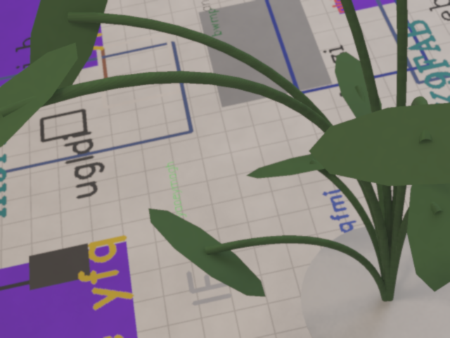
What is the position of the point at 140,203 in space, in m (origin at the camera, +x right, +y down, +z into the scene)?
(-0.067, 0.027, 0.611)

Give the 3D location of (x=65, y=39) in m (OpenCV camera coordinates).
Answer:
(-0.061, -0.050, 0.298)

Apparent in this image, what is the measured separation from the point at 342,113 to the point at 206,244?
0.312 meters

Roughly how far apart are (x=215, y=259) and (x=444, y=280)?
106mm

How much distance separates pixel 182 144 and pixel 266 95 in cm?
37.7

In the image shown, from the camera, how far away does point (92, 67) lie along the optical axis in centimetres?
71.7

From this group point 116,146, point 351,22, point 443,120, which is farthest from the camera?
point 116,146

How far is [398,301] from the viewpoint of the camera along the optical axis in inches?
17.04

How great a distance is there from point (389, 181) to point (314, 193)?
1.229 feet

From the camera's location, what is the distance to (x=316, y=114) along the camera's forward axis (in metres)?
0.292

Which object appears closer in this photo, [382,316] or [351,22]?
[351,22]

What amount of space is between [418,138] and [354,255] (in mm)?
173

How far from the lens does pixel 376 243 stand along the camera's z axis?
0.403 m

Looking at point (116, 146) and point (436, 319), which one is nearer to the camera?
point (436, 319)

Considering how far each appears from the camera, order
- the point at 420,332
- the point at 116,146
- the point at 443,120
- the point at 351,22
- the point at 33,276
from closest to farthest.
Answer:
the point at 443,120 → the point at 351,22 → the point at 420,332 → the point at 33,276 → the point at 116,146

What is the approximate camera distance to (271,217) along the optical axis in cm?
58.7

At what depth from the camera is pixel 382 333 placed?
0.422 m

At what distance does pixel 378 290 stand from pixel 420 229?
132 millimetres

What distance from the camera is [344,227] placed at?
1.884 ft

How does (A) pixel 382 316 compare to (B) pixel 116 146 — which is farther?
(B) pixel 116 146

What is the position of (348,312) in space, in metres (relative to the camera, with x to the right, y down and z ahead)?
(0.069, 0.080, 0.432)

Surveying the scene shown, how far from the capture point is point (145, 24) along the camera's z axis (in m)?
0.293

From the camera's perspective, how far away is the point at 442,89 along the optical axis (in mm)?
649
